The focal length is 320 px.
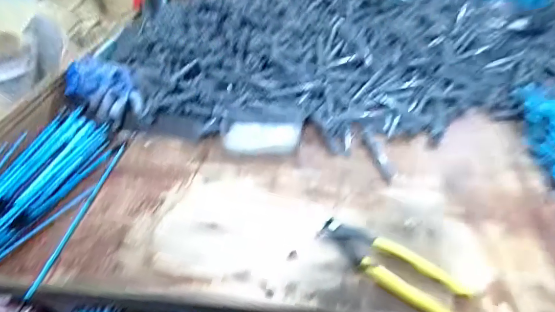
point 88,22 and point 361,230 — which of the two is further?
point 88,22

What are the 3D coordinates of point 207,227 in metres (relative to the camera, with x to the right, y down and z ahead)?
(-0.086, 0.089, 0.392)

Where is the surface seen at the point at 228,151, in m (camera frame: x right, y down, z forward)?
(-0.076, -0.007, 0.493)

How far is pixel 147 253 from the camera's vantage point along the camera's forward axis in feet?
1.205

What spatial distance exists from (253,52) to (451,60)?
39.1 centimetres

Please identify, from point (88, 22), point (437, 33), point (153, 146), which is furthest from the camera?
point (88, 22)

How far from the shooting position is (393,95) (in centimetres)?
57.2

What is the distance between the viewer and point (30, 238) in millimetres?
386

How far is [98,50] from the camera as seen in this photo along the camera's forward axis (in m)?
0.587

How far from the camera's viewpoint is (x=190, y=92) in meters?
0.519

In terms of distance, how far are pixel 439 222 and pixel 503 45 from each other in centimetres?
49.4

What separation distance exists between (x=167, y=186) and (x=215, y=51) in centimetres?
27.7

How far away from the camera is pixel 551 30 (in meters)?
0.720

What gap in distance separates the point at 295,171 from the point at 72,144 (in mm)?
317

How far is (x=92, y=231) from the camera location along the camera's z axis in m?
0.391

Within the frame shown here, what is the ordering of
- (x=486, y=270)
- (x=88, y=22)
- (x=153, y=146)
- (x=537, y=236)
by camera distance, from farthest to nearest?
(x=88, y=22) > (x=153, y=146) > (x=537, y=236) > (x=486, y=270)

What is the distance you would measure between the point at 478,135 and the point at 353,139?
213 millimetres

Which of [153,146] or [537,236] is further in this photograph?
[153,146]

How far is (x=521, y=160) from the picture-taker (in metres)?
0.474

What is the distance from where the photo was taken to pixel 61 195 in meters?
0.425

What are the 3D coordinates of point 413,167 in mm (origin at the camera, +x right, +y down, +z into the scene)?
(201, 18, 467)

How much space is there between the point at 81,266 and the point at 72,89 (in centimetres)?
28.6

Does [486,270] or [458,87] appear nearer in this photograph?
[486,270]
